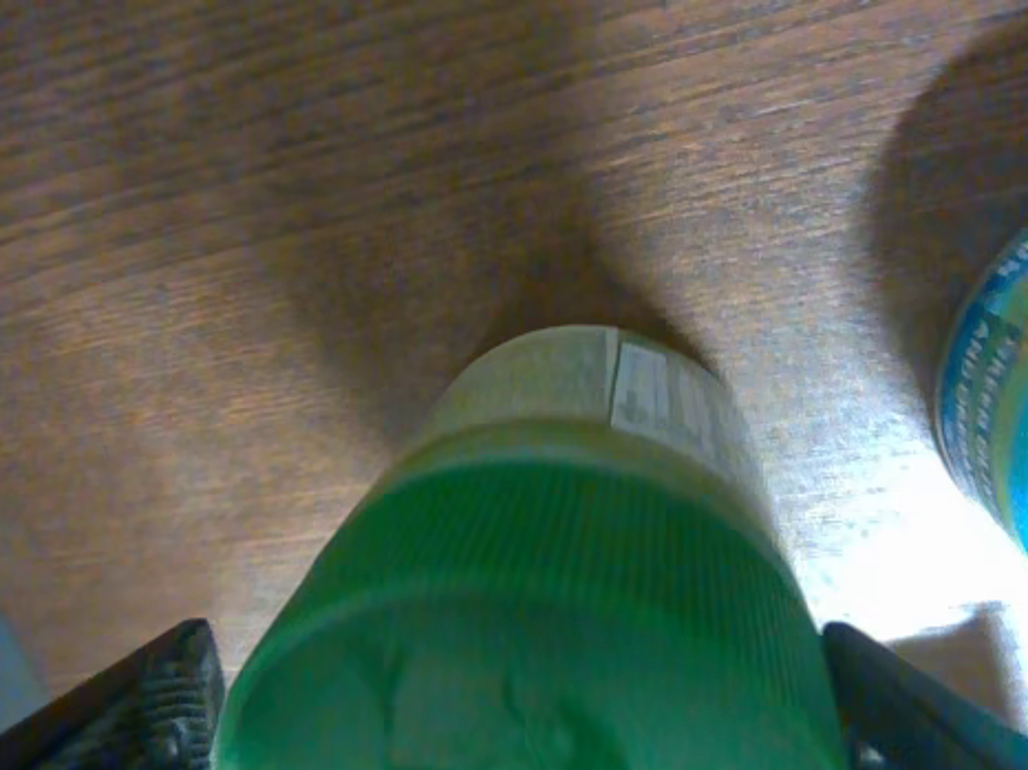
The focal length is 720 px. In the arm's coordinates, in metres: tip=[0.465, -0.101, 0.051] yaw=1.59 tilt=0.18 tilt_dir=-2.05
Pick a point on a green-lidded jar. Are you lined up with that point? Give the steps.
Green-lidded jar: pixel (541, 636)
Spot straight below the gripper: (564, 471)
Offset right in the image ~ 0.006 m (as if seen from straight overhead; perspective puts the point's pixel left of the landing spot)
Offset up in the image ~ 0.024 m (as if seen from straight overhead; perspective puts the point's pixel below the landing spot)
Image right, in the arm's axes = (cos(yaw), sin(yaw)) = (cos(1.59), sin(1.59)) = (-0.019, 1.000)
Image up, in the arm's axes = (-sin(yaw), cos(yaw)) = (-1.000, -0.019)
Move = offset right * image right + offset up * image up = 0.006 * (-0.019, 1.000) + 0.024 * (-1.000, -0.019) = (-0.024, 0.006) m
Goal = tip + move = (0.465, -0.101) + (-0.024, 0.006) = (0.441, -0.095) m
Length of the move = sqrt((-0.024)**2 + 0.006**2) = 0.025 m
Lined up (within 0.02 m)? 0.025 >= 0.02, so no
